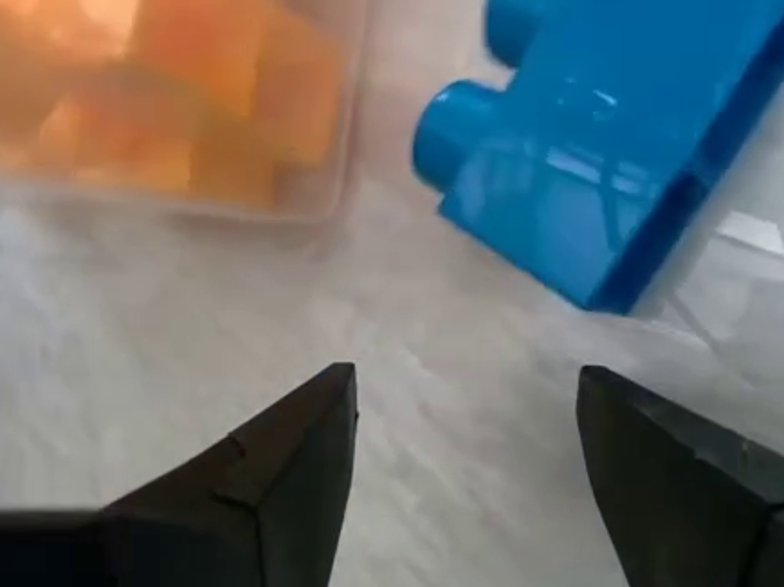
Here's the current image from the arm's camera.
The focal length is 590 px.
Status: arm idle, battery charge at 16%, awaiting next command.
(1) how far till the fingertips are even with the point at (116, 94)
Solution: 1.6 in
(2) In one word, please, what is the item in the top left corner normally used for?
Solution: Storage
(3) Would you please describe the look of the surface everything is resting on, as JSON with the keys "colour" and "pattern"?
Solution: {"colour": "pale grey", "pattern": "mottled"}
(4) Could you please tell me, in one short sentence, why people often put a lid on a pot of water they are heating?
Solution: A lid keeps the heat in, so the water boils sooner.
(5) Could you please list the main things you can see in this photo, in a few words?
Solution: Blue toy block, clear container of orange pieces, black gripper fingers
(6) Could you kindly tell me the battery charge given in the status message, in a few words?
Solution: 16% battery charge
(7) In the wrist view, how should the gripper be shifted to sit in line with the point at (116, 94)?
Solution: left 3.0 in, then up 2.0 in
